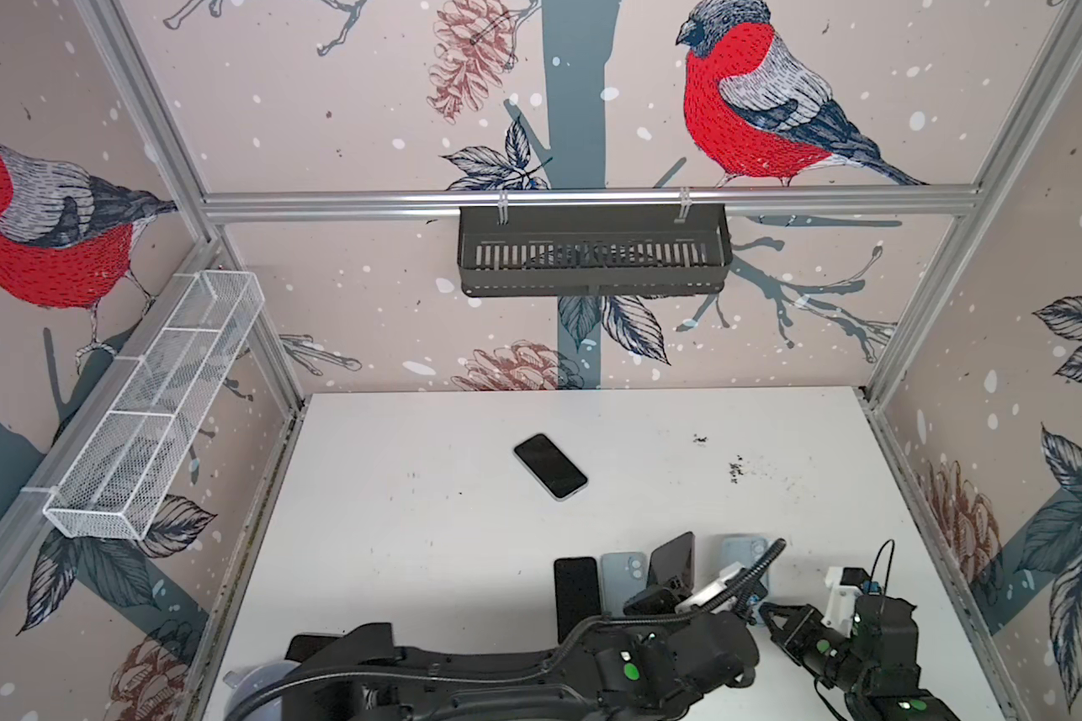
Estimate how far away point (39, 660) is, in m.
0.68
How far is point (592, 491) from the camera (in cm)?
108.9
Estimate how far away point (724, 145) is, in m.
0.93
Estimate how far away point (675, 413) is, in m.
1.24
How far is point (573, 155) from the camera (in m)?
0.95
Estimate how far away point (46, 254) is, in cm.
69.9
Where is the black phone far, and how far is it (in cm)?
(559, 474), 114.7 cm
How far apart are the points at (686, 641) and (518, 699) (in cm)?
17.1
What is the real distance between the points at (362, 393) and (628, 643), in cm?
88.6
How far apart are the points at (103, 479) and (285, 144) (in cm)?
54.9
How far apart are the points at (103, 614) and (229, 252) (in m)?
0.59
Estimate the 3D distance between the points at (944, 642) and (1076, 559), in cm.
21.9
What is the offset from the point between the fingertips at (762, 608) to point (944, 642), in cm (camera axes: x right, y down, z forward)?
29.2, 6.4, 5.0
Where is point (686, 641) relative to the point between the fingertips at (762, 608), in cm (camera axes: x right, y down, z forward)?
-17.7, -5.1, -31.0
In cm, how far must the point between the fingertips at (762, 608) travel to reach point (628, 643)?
37.2
